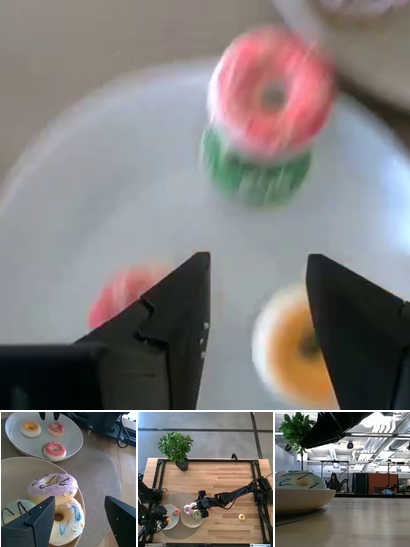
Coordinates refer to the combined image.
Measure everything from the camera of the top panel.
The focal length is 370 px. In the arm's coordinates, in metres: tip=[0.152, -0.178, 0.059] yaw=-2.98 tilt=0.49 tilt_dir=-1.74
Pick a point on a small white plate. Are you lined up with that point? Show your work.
Small white plate: pixel (35, 216)
Going straight down, the gripper lands at: (232, 265)
Offset right in the picture ≈ -0.082 m
Offset up in the picture ≈ 0.020 m
Picture right, in the arm's axes = (cos(yaw), sin(yaw)) = (cos(-2.98), sin(-2.98)) = (-0.987, -0.161)
Picture up, in the arm's axes = (-sin(yaw), cos(yaw)) = (0.161, -0.987)
Move = offset right * picture right + offset up * picture up = -0.082 * (-0.987, -0.161) + 0.020 * (0.161, -0.987) = (0.084, -0.007) m
New position = tip + move = (0.152, -0.178) + (0.084, -0.007) = (0.236, -0.185) m
Distance to move = sqrt(0.084^2 + (-0.007)^2) = 0.084 m
Lined up (within 0.02 m)? 0.084 >= 0.02, so no
